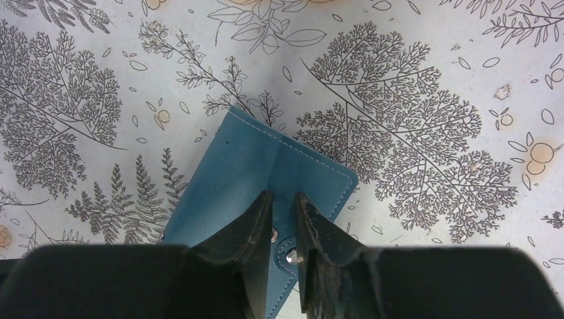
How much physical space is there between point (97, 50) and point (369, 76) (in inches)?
6.12

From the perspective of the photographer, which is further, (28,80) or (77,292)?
(28,80)

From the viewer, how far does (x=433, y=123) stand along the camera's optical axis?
0.482 feet

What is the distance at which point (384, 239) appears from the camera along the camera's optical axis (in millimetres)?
163

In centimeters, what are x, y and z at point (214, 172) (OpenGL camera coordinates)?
(-3.6, -0.5, -14.8)

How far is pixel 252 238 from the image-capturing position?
86 mm

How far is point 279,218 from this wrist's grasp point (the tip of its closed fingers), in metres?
0.01

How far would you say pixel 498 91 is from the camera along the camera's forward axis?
13.9cm

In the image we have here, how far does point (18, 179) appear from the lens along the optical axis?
0.19 metres

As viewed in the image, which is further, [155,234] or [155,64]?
[155,234]

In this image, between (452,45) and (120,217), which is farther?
(120,217)

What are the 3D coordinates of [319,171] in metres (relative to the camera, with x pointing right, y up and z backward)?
(0.017, -0.004, -0.143)

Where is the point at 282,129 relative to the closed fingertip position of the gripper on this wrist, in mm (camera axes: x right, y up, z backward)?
(0, 36, -10)

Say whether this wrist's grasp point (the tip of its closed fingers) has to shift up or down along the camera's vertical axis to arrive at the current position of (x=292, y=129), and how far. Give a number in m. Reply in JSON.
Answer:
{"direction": "up", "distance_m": 0.036}

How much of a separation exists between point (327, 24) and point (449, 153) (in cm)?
9.1

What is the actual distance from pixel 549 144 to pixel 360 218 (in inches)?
3.91

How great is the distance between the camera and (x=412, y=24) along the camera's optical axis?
0.457 ft

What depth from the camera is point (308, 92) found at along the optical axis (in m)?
0.15

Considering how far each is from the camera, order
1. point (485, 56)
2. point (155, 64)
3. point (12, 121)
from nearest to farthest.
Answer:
point (485, 56) < point (155, 64) < point (12, 121)

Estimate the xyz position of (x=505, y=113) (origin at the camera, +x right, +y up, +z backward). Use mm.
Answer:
(109, 25, -141)

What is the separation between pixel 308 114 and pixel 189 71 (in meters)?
0.07

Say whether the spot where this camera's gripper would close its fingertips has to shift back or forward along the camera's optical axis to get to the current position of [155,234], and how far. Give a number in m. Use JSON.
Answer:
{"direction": "forward", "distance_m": 0.035}

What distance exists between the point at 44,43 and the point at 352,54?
0.18m

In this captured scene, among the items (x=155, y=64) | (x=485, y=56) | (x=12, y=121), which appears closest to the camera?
(x=485, y=56)

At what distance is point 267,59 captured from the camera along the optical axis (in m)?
0.15

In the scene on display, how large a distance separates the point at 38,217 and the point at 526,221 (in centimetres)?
30.0

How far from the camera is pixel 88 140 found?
179 millimetres
